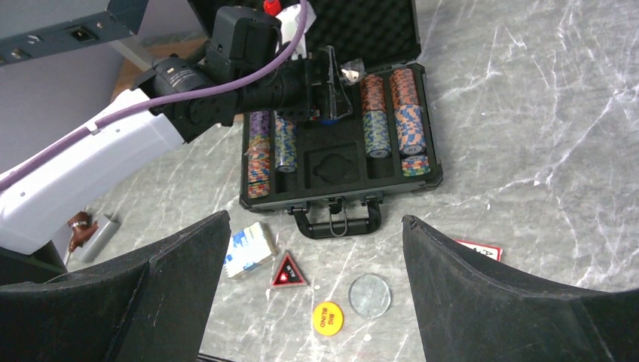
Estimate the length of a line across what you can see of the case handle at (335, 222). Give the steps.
True size ≈ 5.9 cm
Edge pixels: (334, 200), (337, 236)
Apparent size = √((337 − 334)² + (236 − 200)²) = 36 px
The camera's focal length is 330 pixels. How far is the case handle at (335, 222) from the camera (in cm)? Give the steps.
Depth = focal length × true size ÷ apparent size = 330 × 5.9 ÷ 36 = 54.1 cm
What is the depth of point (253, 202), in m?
0.549
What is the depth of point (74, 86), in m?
0.773
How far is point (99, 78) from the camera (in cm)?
82.7
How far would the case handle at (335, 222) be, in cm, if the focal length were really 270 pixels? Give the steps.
Depth = focal length × true size ÷ apparent size = 270 × 5.9 ÷ 36 = 44.2 cm
